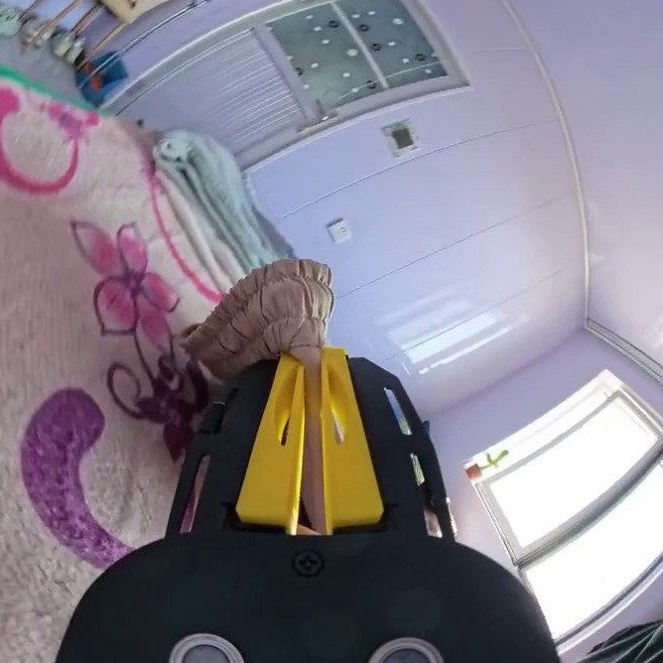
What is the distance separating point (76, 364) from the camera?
189 millimetres

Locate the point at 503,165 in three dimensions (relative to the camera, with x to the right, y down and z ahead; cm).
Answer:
(169.6, -163.5, 217.4)

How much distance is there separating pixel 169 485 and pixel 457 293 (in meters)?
2.911

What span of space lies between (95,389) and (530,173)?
3506 mm

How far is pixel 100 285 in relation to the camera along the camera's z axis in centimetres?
26.2

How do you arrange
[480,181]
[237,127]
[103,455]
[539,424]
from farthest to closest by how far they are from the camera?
[539,424] → [480,181] → [237,127] → [103,455]

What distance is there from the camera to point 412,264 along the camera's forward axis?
251.4 centimetres

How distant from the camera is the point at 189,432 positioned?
319 mm

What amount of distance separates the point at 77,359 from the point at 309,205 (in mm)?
2264

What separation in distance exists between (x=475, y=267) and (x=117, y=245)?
2937 millimetres

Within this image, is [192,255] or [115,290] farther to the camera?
[192,255]

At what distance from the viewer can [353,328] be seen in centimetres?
270.6

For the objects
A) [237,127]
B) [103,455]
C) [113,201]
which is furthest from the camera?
[237,127]

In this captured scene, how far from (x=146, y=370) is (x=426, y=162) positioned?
2614 millimetres

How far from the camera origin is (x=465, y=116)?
6.438 ft

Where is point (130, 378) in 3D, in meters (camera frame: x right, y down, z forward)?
(-0.223, 0.050, 0.258)

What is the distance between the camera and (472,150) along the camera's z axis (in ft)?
6.905

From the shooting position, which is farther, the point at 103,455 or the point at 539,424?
the point at 539,424

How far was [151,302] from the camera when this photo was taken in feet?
1.187

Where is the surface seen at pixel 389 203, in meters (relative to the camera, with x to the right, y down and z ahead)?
(0.508, -1.101, 2.258)

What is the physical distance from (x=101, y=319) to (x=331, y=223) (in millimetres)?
2229

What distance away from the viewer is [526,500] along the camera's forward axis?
210.0 centimetres
